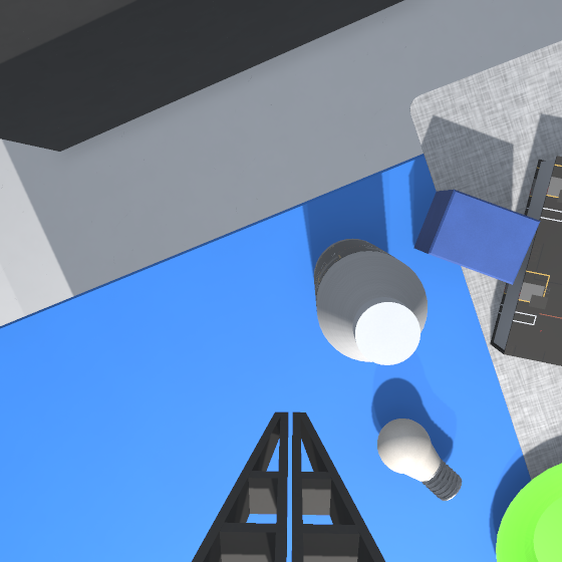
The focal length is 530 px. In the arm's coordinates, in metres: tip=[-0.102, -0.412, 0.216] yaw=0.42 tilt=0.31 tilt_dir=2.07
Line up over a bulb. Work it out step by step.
Bulb: at (416, 458)
Spot straight below the gripper: (302, 269)
Gap right in the picture ~ 0.092 m
Gap up in the picture ~ -0.143 m
Picture right, in the arm's axes = (cos(yaw), sin(yaw)) = (cos(0.42), sin(0.42)) = (0.913, 0.408)
Picture up, in the arm's axes = (-sin(yaw), cos(yaw)) = (-0.408, 0.913)
Move = gap right * picture right + gap up * picture up = 0.092 * (0.913, 0.408) + (-0.143) * (-0.408, 0.913) = (0.142, -0.093) m
Target = tip + move = (-0.102, -0.412) + (0.142, -0.093) = (0.040, -0.505) m
Length of the move = sqrt(0.142**2 + (-0.093)**2) = 0.170 m
Already lined up (within 0.02 m)? 0.170 >= 0.02, so no
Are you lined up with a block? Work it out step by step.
Block: at (477, 234)
Spot straight below the gripper: (302, 269)
Gap right in the picture ~ 0.124 m
Gap up in the picture ~ 0.033 m
Picture right, in the arm's axes = (cos(yaw), sin(yaw)) = (cos(0.42), sin(0.42)) = (0.913, 0.408)
Picture up, in the arm's axes = (-sin(yaw), cos(yaw)) = (-0.408, 0.913)
Move = gap right * picture right + gap up * picture up = 0.124 * (0.913, 0.408) + 0.033 * (-0.408, 0.913) = (0.100, 0.081) m
Target = tip + move = (-0.102, -0.412) + (0.100, 0.081) = (-0.002, -0.331) m
Length of the move = sqrt(0.100**2 + 0.081**2) = 0.129 m
Lined up (within 0.02 m)? 0.129 >= 0.02, so no
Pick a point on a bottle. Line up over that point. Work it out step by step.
Bottle: at (377, 318)
Spot straight below the gripper: (302, 269)
Gap right in the picture ~ 0.037 m
Gap up in the picture ~ 0.001 m
Picture right, in the arm's axes = (cos(yaw), sin(yaw)) = (cos(0.42), sin(0.42)) = (0.913, 0.408)
Picture up, in the arm's axes = (-sin(yaw), cos(yaw)) = (-0.408, 0.913)
Move = gap right * picture right + gap up * picture up = 0.037 * (0.913, 0.408) + 0.001 * (-0.408, 0.913) = (0.033, 0.016) m
Target = tip + move = (-0.102, -0.412) + (0.033, 0.016) = (-0.069, -0.396) m
Length of the move = sqrt(0.033**2 + 0.016**2) = 0.037 m
Already lined up (within 0.02 m)? 0.037 >= 0.02, so no
